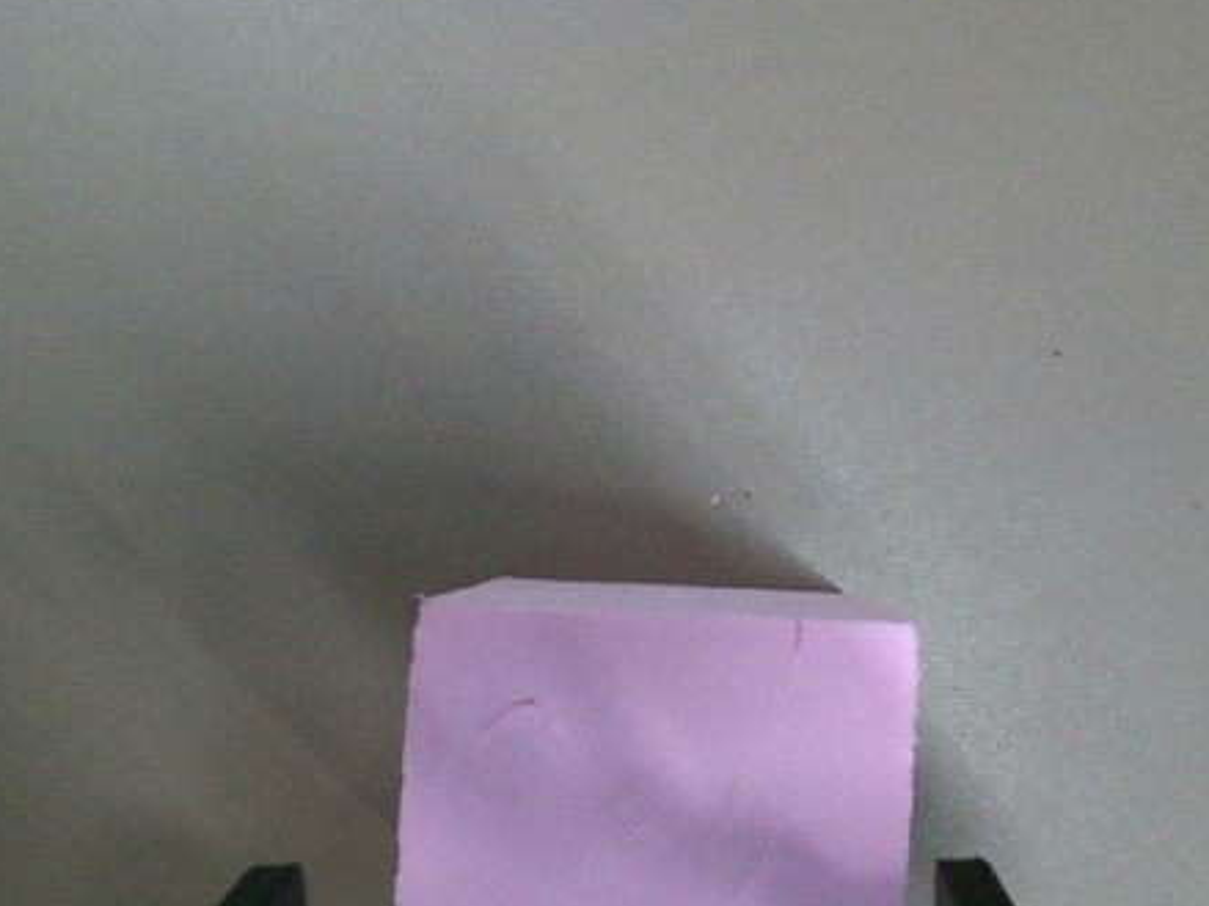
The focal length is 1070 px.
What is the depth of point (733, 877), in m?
0.131
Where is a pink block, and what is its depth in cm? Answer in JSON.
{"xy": [662, 777], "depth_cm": 13.1}
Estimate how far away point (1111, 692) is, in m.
0.190
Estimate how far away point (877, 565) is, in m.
0.189
